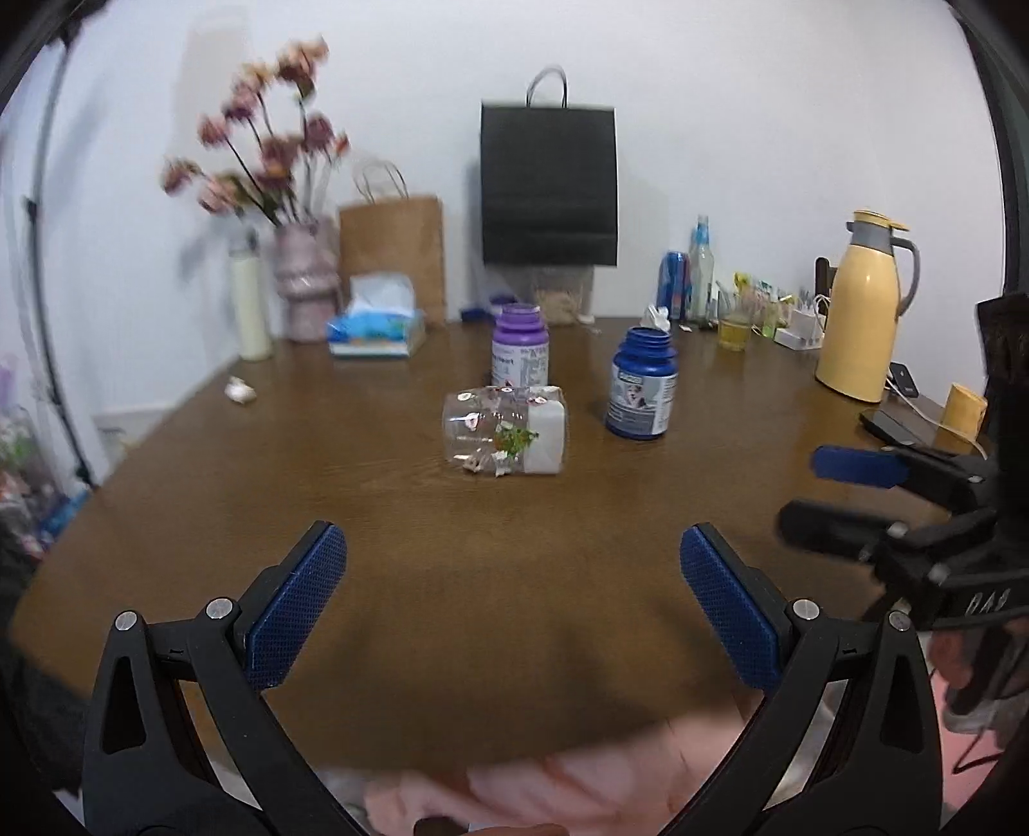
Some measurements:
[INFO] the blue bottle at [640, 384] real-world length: 10.2 cm
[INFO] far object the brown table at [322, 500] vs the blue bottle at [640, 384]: the blue bottle
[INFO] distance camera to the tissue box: 56.8 cm
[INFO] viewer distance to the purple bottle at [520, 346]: 40.3 cm
